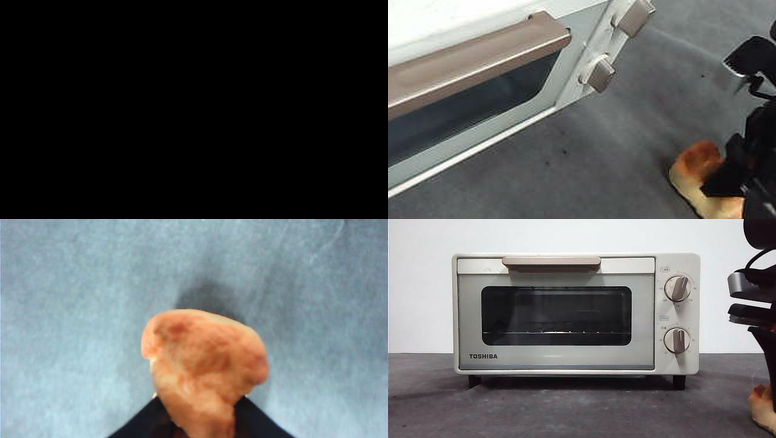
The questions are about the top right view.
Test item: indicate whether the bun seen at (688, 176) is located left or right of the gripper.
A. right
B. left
A.
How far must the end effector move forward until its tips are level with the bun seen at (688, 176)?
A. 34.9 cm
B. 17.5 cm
A.
